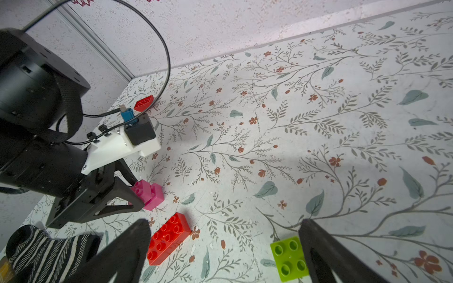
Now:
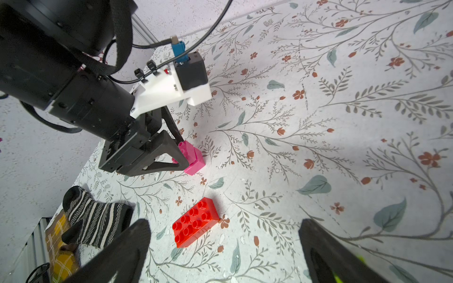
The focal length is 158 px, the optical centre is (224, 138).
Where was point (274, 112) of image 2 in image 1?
[235, 135]
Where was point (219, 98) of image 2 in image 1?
[190, 125]
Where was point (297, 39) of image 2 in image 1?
[251, 79]
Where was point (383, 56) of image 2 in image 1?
[306, 93]
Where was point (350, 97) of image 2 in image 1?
[287, 122]
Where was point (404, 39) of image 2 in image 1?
[316, 83]
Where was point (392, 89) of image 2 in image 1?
[312, 116]
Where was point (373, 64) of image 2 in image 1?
[300, 99]
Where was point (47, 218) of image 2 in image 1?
out of view
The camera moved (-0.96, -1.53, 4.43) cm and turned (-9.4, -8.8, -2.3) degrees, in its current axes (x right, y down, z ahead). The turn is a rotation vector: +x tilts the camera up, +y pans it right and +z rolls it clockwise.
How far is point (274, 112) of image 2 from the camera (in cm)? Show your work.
Same point in image 1: (235, 135)
Lens distortion: small
Without the rotation = (235, 135) rotated by (9.4, 8.8, 2.3) degrees = (261, 109)
Parallax in x = 261 - 274 = -13 px
Pixels from centre = 261 - 224 = 37 px
Depth = (focal length * move right - pixels from centre * move ahead) / parallax = (158 * (-0.96) - 37 * 4.43) / (-13) = (-151.68 - 163.91) / (-13) = -315.59 / (-13) = 24.3 cm
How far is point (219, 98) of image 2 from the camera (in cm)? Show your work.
Same point in image 1: (190, 125)
Lens distortion: small
Without the rotation = (190, 125) rotated by (9.4, 8.8, 2.3) degrees = (215, 98)
Parallax in x = 215 - 219 = -4 px, too small to triangulate
Estimated depth ≈ 32.5 cm
